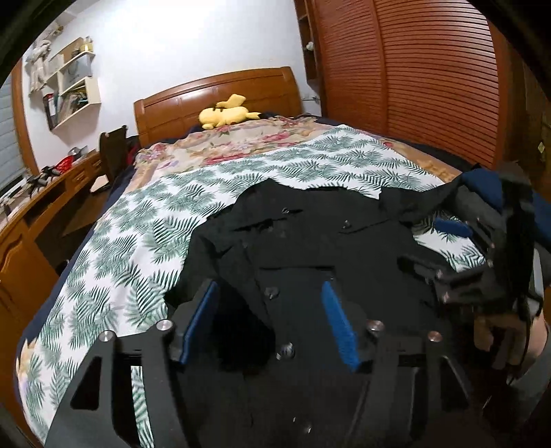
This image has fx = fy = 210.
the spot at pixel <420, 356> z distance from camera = 2.3 inches
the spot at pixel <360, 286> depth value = 10.3 inches
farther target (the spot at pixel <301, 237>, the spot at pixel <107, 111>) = The spot at pixel <107, 111>
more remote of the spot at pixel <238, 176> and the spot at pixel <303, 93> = The spot at pixel <303, 93>
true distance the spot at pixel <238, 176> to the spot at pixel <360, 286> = 21.2 inches
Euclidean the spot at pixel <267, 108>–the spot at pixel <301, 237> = 60.5 inches
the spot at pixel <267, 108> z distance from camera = 60.1 inches
